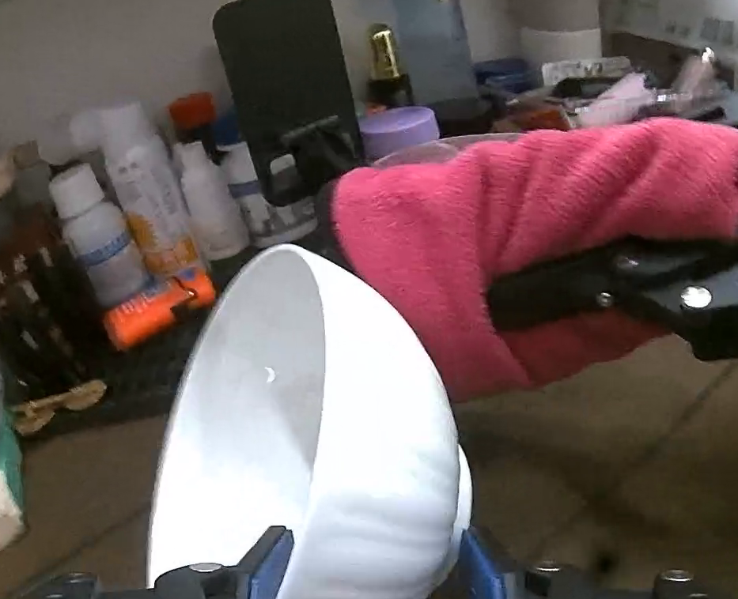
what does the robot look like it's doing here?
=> wiping a bowl with a cloth
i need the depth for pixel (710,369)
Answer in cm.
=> 22.8 centimetres
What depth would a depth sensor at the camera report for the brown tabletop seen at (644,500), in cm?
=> 18.5 centimetres
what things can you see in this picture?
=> white bowl, pink cloth, black grippers, bottles, orange cylinder, purple lid, black stand
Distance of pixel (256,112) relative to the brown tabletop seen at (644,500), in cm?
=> 25.3 centimetres
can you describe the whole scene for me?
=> a white bowl is held tilted by a gripper at the bottom of the view, while another black gripper on the right holds a pink cloth against it. behind them, a cluttered surface by the wall has bottles, a black phone-stand-like object and other small items. the tabletop below looks brownish.
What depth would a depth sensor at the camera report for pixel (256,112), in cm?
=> 29.3 centimetres
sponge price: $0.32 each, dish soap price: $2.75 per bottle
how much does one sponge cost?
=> $0.32
